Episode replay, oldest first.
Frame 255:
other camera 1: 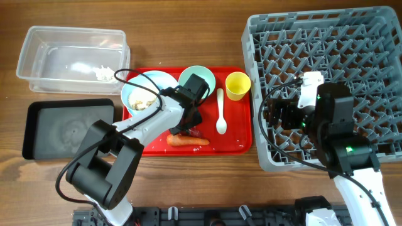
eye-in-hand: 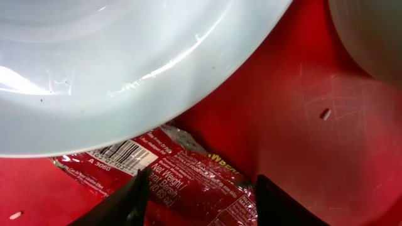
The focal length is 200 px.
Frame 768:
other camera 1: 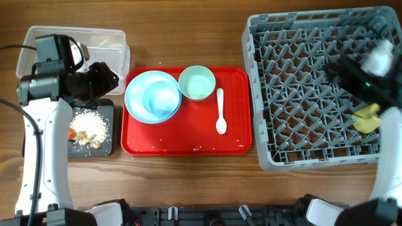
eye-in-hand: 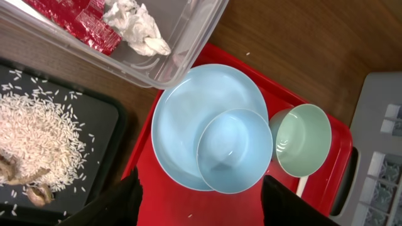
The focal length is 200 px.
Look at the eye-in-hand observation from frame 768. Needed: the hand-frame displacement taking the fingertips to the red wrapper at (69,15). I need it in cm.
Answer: left: 14.1, then up: 7.2, then forward: 17.0
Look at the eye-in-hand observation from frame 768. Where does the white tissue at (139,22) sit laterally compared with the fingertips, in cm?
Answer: left: 6.9
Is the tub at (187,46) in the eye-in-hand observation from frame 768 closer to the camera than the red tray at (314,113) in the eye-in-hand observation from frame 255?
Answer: Nope
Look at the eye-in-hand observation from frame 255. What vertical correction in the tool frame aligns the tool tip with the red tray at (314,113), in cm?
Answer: up: 3.2
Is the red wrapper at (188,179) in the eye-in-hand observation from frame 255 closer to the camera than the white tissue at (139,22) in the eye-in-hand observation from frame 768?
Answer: Yep
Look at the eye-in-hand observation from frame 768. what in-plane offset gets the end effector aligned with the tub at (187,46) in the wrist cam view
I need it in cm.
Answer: left: 1.3, then up: 4.2
